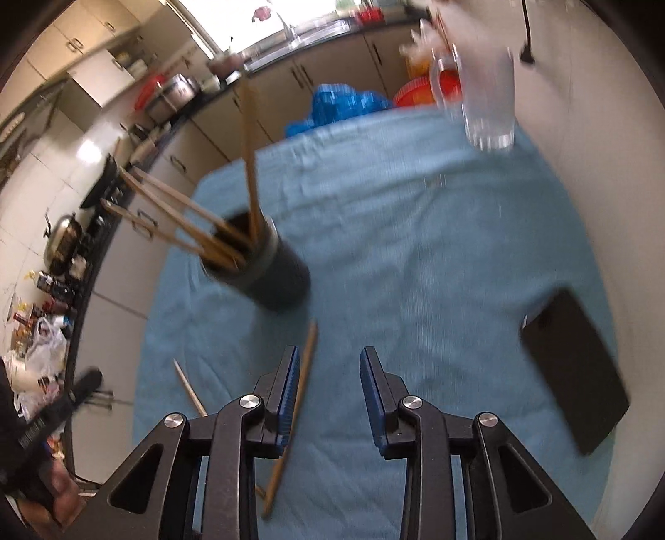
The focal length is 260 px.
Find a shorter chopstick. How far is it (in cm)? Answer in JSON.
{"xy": [312, 334], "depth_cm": 26.6}
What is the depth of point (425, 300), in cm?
23.5
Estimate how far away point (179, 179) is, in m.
1.118
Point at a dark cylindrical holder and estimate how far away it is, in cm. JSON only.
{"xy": [273, 276], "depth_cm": 24.2}
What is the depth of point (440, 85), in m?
0.550
